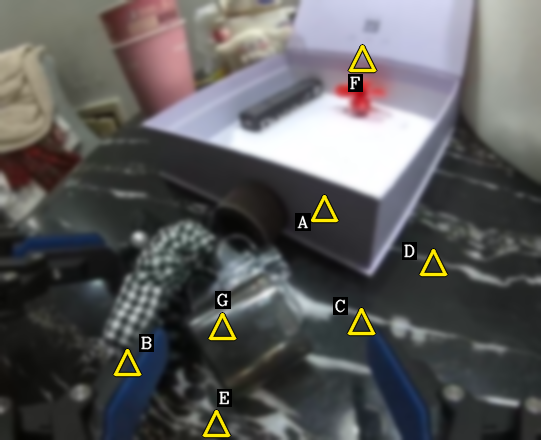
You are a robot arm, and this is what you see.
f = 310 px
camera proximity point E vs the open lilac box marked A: Point E
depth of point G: 12.3 centimetres
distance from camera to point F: 30.5 centimetres
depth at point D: 17.5 centimetres
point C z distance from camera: 15.6 centimetres
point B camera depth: 8.3 centimetres
